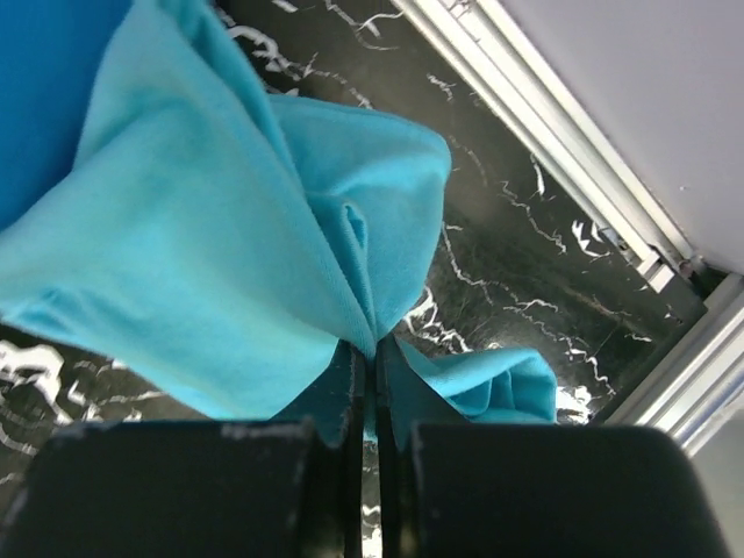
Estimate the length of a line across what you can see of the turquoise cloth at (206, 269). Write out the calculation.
True size ≈ 14.7 cm
Edges: (146, 377), (303, 99)
Size in the image = √((303 − 146)² + (377 − 99)²) = 319 px
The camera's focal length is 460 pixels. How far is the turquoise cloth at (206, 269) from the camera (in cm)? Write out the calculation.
Distance from the camera = focal length × true size / size in the image = 460 × 14.7 / 319 = 21.2 cm
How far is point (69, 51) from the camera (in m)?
0.182
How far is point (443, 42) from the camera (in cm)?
23.7
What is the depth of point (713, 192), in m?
0.307
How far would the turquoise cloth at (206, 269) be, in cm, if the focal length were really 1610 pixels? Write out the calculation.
Distance from the camera = focal length × true size / size in the image = 1610 × 14.7 / 319 = 74.2 cm
